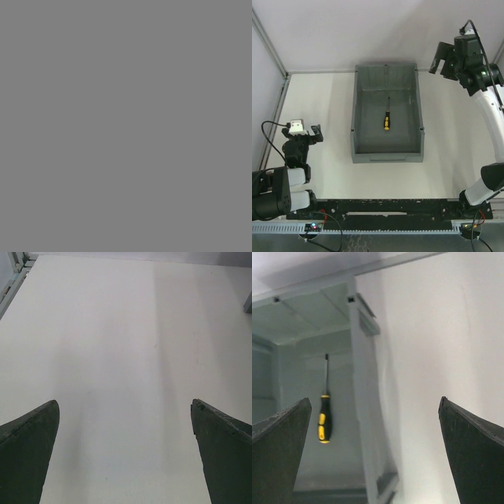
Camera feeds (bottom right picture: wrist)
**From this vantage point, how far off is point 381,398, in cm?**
49.9 cm.

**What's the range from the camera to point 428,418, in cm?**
46.9 cm.

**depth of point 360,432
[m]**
0.331 m.

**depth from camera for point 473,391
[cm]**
45.4 cm.

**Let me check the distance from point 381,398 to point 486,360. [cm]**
23.0 cm.

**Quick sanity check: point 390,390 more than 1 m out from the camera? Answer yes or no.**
No.

